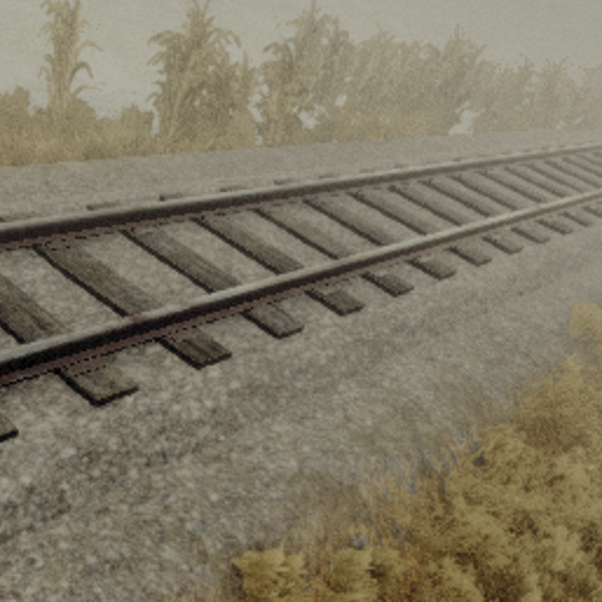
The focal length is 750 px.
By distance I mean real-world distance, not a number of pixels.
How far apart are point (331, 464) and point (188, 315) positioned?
66.5 inches

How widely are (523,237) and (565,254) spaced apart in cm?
66

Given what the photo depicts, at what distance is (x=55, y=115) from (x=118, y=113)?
2.17 meters

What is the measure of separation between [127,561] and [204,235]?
14.6 ft

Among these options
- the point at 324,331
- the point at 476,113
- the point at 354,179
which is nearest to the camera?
the point at 324,331

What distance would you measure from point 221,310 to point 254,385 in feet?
2.92

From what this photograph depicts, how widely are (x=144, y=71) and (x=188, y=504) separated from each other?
13606mm

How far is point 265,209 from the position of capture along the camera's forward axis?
349 inches

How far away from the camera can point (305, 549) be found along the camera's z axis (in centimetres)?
465

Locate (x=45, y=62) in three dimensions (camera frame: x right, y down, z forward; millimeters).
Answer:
(-4849, -4286, 14986)

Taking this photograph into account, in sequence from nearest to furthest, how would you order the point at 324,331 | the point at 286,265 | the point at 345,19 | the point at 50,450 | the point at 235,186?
the point at 50,450, the point at 324,331, the point at 286,265, the point at 235,186, the point at 345,19

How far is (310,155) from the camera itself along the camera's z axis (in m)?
12.1

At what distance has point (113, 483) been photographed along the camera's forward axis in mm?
4423

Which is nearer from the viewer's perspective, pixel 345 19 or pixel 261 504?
pixel 261 504

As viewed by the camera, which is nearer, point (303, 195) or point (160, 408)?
point (160, 408)

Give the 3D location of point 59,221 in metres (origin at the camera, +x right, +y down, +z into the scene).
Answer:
(-2.09, -0.64, 6.58)

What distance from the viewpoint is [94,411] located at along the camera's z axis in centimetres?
480

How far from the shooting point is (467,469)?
598cm

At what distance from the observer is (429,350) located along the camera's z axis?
24.7 ft

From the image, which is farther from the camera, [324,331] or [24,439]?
[324,331]

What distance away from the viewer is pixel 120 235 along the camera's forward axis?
726 cm

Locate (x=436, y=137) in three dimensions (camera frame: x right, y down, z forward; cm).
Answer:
(252, -295, 1593)
